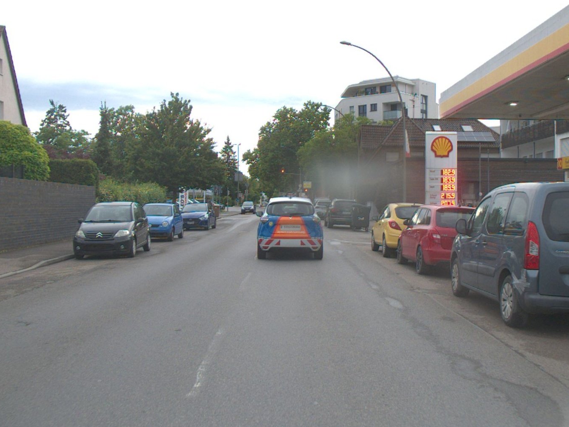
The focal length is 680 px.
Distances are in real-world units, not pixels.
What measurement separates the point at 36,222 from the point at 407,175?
23796mm

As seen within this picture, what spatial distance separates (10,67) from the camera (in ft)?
132

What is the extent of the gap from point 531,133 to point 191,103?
25.9m

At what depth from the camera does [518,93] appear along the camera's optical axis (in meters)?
24.3

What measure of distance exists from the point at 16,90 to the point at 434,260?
3405 centimetres

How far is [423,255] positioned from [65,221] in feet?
47.6

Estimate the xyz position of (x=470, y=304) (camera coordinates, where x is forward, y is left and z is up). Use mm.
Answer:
(10362, -2829, -1311)

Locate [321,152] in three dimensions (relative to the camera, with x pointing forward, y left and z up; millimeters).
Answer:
(72478, -3907, 6167)

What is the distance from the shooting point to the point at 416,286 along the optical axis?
12181 mm

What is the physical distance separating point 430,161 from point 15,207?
23429 millimetres

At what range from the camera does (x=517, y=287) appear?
329 inches

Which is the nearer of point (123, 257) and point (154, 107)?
point (123, 257)

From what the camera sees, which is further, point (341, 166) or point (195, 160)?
point (341, 166)

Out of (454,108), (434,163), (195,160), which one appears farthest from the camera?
(195,160)

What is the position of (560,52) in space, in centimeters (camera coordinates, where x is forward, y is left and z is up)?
(1699, -696, 387)

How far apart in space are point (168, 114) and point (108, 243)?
115ft

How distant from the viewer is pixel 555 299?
25.8 ft

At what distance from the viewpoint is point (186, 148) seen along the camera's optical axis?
49.7 m

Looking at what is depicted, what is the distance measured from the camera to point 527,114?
29813 millimetres

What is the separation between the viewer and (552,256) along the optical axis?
7.94 m

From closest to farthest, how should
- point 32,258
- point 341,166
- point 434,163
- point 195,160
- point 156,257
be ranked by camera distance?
point 32,258
point 156,257
point 434,163
point 195,160
point 341,166

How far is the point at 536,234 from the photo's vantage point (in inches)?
314
